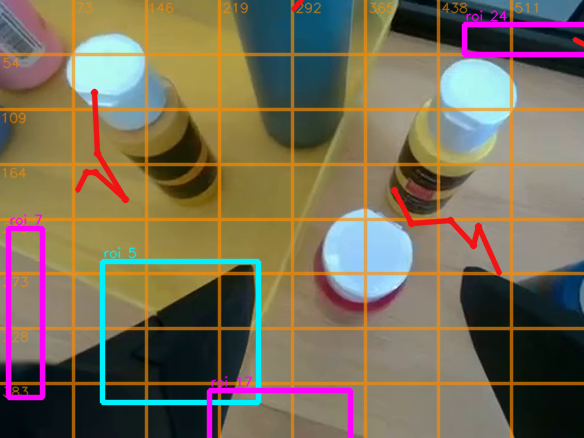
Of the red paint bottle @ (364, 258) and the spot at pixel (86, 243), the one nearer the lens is the red paint bottle @ (364, 258).
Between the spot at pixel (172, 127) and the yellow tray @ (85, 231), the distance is 10.5 centimetres.
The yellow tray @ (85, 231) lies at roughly 23.2 centimetres from the camera.
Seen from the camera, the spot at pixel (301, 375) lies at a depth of 20.0 centimetres.
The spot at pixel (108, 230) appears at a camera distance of 23.1 centimetres.
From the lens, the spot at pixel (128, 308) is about 21.7 centimetres away.
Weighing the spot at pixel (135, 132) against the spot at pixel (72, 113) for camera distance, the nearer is the spot at pixel (135, 132).
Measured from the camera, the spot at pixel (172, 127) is 16.3 centimetres away.
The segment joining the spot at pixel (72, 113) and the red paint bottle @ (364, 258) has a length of 22.3 centimetres.
